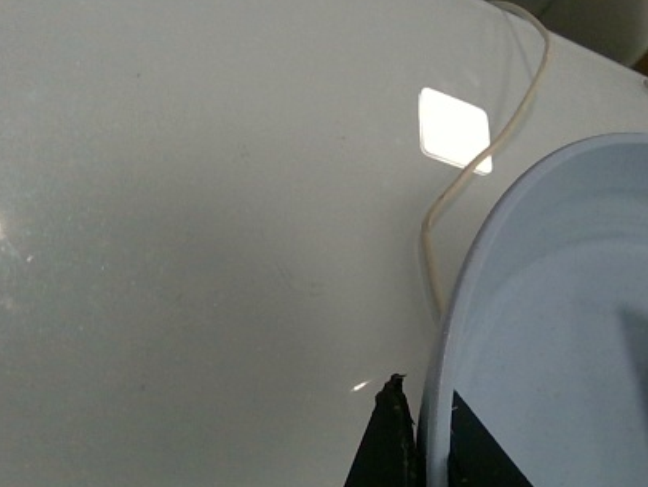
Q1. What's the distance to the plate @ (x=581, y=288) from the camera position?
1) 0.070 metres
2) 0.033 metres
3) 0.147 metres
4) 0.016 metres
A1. 3)

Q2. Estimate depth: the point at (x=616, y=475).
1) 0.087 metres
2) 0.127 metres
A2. 2)

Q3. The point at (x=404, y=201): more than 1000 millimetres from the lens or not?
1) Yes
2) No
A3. 2)

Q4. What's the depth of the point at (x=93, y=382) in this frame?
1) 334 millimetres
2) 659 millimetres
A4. 1)

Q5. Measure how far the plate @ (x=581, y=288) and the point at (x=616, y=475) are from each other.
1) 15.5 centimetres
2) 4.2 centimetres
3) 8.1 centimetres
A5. 2)

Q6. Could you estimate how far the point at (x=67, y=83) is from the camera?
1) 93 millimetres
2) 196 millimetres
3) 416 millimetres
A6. 3)

